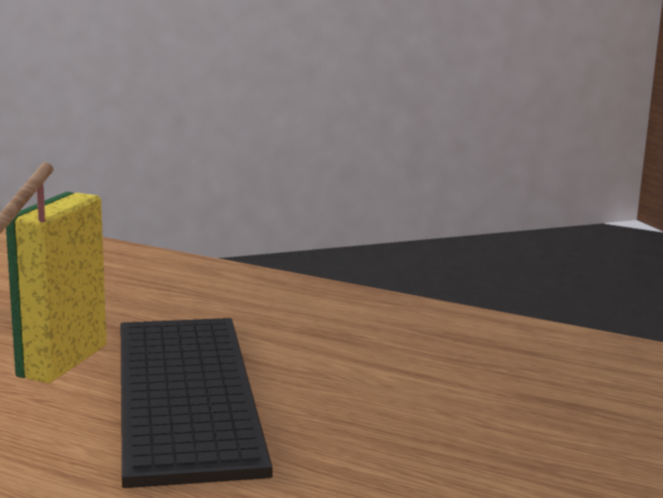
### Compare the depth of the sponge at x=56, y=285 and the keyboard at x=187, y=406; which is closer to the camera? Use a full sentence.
Between the keyboard at x=187, y=406 and the sponge at x=56, y=285, the nearer to the camera turns out to be the sponge.

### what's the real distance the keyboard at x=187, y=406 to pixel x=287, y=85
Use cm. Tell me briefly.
Straight-line distance, the keyboard at x=187, y=406 to pixel x=287, y=85: 329.8 cm.

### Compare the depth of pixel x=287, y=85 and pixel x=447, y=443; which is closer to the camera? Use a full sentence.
When pixel x=287, y=85 and pixel x=447, y=443 are compared by distance to the camera, the closer is pixel x=447, y=443.

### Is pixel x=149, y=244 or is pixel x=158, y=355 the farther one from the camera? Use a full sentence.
Of pixel x=149, y=244 and pixel x=158, y=355, the more distant from the viewpoint is pixel x=149, y=244.

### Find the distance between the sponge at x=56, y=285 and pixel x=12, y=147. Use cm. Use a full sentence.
The estimated distance from pixel x=12, y=147 to the sponge at x=56, y=285 is 349.4 cm.

